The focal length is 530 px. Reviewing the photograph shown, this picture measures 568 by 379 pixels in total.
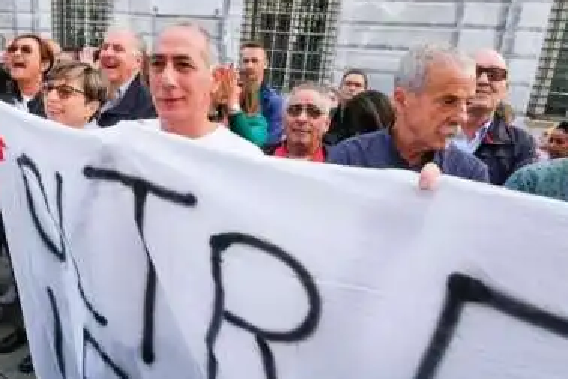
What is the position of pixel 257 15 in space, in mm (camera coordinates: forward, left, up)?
(9114, 511, 2916)

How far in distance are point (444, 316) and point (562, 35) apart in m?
7.54

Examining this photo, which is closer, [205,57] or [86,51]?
[205,57]

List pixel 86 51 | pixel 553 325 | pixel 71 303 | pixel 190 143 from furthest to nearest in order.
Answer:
pixel 86 51
pixel 71 303
pixel 190 143
pixel 553 325

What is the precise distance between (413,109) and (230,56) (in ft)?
25.5

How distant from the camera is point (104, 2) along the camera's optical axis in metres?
10.4

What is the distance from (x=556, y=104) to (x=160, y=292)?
24.7ft

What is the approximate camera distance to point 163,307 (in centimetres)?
140

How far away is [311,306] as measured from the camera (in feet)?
3.67

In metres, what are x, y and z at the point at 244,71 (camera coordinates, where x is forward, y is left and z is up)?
(4.31, 0.35, 0.94)

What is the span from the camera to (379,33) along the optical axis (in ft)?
26.9

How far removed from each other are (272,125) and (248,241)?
3.21 meters

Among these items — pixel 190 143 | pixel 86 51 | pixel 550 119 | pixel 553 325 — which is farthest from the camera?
pixel 550 119

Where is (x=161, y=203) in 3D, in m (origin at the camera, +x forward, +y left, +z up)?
(1.32, 0.32, -0.04)

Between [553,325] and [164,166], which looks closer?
[553,325]

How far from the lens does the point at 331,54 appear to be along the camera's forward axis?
8.58 m

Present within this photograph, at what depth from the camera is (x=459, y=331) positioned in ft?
3.21

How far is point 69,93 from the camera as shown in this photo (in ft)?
8.13

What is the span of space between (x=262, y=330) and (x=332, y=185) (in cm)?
37

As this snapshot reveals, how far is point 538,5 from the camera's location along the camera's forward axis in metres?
7.26

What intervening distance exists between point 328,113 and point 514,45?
5.56m

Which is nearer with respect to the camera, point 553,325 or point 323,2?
point 553,325

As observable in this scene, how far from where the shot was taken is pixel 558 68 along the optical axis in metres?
7.60
